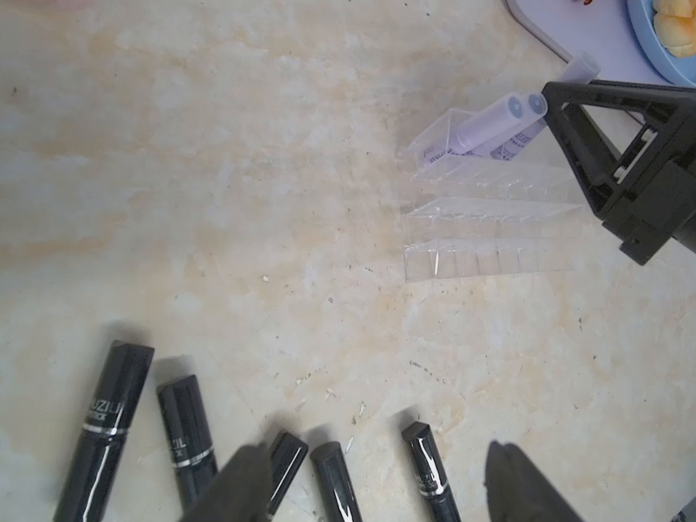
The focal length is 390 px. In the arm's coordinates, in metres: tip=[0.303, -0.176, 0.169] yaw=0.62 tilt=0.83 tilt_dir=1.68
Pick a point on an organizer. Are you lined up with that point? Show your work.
Organizer: at (492, 251)
Going straight down, the gripper lands at: (244, 384)
Offset right in the image ≈ 0.197 m
Offset up in the image ≈ 0.089 m
Image right, in the arm's axes = (cos(yaw), sin(yaw)) = (cos(0.62), sin(0.62)) = (0.814, 0.581)
Image up, in the arm's axes = (-sin(yaw), cos(yaw)) = (-0.581, 0.814)
Move = offset right × image right + offset up × image up = 0.197 × (0.814, 0.581) + 0.089 × (-0.581, 0.814) = (0.109, 0.187) m
Goal = tip + move = (0.303, -0.176) + (0.109, 0.187) = (0.412, 0.011) m
Distance to move = √(0.109² + 0.187²) = 0.216 m
Lined up (within 0.02 m)? 0.216 ≥ 0.02, so no
